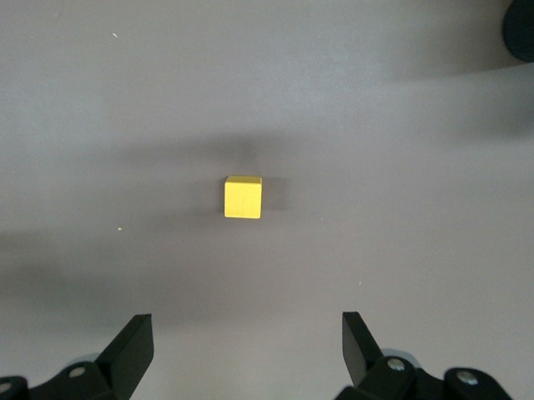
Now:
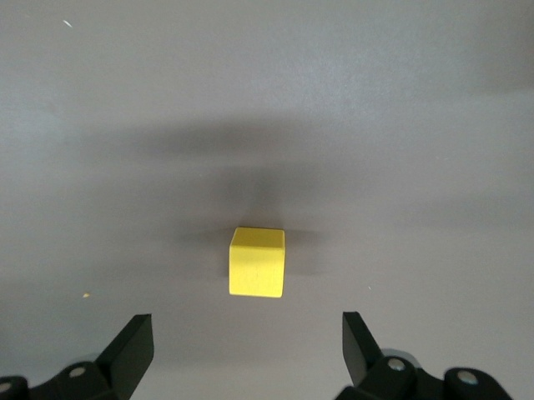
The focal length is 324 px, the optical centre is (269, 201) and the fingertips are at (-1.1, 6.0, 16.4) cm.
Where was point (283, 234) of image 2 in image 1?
[261, 179]
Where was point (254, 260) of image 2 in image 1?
[241, 192]
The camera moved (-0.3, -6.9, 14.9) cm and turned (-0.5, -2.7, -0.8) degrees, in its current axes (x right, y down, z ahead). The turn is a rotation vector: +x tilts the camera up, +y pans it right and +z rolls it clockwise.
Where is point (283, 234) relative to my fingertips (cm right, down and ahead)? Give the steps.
Same point in image 1: (261, 179)
Lens distortion: small
With the camera's turn undone = (261, 179) rotated by (0.5, 2.7, 0.8) degrees = (277, 176)
Disparity in y = 176 − 234 = -58 px
Pixels from centre = 176 − 201 = -25 px
Depth = (focal length × move down − pixels from centre × move ahead) / disparity = (324 × (-6.9) − (-25) × 14.9) / (-58) = (-2235.6 − (-372.5)) / (-58) = -1863.1 / (-58) = 32.1 cm
Right of the camera = (x − centre x) × depth / focal length = (283 − 269) × 32.1 / 324 = 1.4 cm
Down from the camera = (y − centre y) × depth / focal length = (234 − 201) × 32.1 / 324 = 3.3 cm
From the fingertips = (right, down, depth) − fingertips = (1.4, 3.3, 32.1) − (-1.1, 6.0, 16.4) = (2.5, -2.7, 15.7) cm
Between the fingers? no
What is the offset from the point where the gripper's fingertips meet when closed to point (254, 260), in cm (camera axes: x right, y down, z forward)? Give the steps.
Same point in image 1: (241, 192)
Lens distortion: small
With the camera's turn undone = (241, 192) rotated by (0.5, 2.7, 0.8) degrees = (256, 189)
Disparity in y = 189 − 260 = -71 px
Pixels from centre = 189 − 201 = -12 px
Depth = (focal length × move down − pixels from centre × move ahead) / disparity = (324 × (-6.9) − (-12) × 14.9) / (-71) = (-2235.6 − (-178.8)) / (-71) = -2056.8 / (-71) = 29.0 cm
Right of the camera = (x − centre x) × depth / focal length = (254 − 269) × 29.0 / 324 = -1.3 cm
Down from the camera = (y − centre y) × depth / focal length = (260 − 201) × 29.0 / 324 = 5.3 cm
From the fingertips = (right, down, depth) − fingertips = (-1.3, 5.3, 29.0) − (-1.1, 6.0, 16.4) = (-0.2, -0.7, 12.6) cm
Between the fingers? no
